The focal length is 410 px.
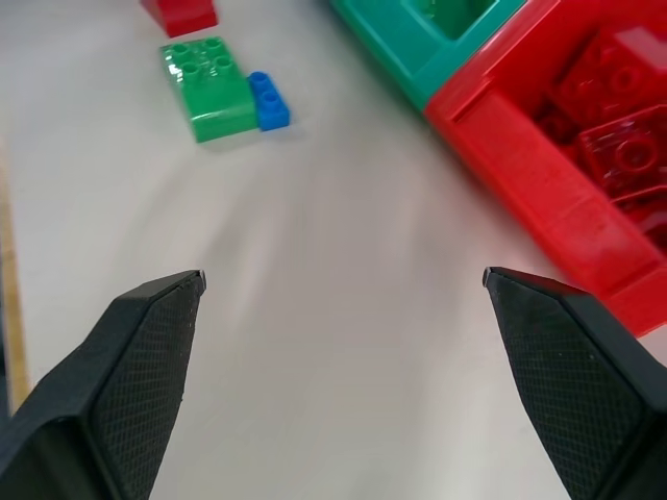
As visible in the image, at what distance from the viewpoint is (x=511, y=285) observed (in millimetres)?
89

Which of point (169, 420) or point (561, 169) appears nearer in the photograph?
point (169, 420)

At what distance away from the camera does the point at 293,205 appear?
0.196 metres

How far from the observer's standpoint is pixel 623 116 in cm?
16.9

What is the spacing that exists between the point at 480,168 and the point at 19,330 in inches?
7.62

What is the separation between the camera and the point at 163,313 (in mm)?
76

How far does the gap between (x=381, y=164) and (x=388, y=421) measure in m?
0.124

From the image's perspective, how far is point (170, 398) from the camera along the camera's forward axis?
79 mm

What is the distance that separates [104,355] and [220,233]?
0.126 meters

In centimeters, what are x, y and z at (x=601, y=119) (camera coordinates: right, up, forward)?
(11.8, 5.6, 17.5)

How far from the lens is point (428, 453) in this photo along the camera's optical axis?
0.461 feet

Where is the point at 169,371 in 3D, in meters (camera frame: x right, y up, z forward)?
(-0.030, -0.023, 0.078)

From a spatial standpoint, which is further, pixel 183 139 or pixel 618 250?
pixel 183 139

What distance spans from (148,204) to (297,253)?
0.073 m

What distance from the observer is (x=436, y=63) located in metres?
0.185

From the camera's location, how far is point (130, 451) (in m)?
0.063

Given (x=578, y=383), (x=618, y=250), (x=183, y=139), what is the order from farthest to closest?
1. (x=183, y=139)
2. (x=618, y=250)
3. (x=578, y=383)

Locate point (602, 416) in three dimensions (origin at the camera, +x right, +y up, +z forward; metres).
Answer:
(0.043, -0.026, 0.063)

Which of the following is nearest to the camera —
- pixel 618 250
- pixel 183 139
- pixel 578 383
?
pixel 578 383

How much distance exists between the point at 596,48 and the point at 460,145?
0.068 m

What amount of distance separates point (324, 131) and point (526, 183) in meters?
0.106

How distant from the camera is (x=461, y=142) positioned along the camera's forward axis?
0.177 metres

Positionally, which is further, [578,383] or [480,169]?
[480,169]
